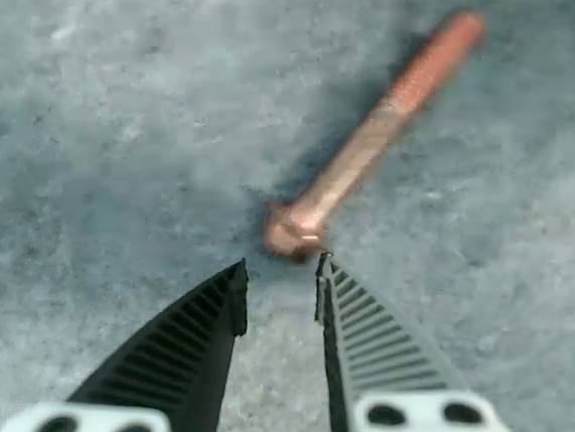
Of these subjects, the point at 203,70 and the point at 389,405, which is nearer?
the point at 389,405

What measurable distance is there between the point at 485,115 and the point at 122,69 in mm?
100

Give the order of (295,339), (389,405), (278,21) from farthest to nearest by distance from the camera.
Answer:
(295,339) → (278,21) → (389,405)

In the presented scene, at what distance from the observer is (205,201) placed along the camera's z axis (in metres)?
0.131

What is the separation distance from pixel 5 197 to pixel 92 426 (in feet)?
0.287

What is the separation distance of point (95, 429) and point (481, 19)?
12.8 centimetres

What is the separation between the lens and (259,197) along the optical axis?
0.431ft

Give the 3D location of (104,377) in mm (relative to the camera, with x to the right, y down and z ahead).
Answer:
(-35, 30, 86)

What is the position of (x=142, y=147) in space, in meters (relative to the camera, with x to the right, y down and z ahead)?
(-0.041, -0.019, 0.128)

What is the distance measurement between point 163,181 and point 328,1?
0.067m

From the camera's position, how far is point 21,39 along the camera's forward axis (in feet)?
0.396

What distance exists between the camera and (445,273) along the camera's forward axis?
137 millimetres

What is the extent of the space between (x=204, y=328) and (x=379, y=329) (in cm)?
3.9

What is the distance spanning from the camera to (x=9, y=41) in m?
0.121

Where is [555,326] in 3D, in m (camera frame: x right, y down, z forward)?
(0.081, 0.034, 0.142)

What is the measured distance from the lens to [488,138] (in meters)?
0.128

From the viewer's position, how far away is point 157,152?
0.420ft

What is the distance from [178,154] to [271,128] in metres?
0.027

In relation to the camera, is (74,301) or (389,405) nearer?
(389,405)

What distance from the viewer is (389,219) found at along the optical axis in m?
0.133

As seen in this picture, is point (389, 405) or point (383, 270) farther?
point (383, 270)

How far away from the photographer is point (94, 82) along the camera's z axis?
0.405 feet

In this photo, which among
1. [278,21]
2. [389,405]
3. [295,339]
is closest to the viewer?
[389,405]
